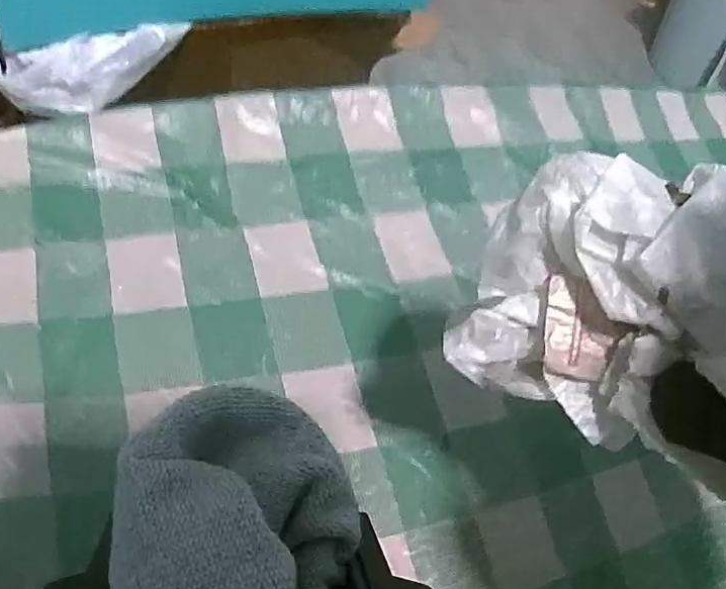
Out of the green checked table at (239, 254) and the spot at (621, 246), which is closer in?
the spot at (621, 246)
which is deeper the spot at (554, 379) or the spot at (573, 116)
the spot at (573, 116)
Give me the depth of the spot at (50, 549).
roughly 6.6 in
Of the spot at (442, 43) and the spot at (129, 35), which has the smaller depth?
the spot at (129, 35)
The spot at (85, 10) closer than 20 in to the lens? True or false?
true
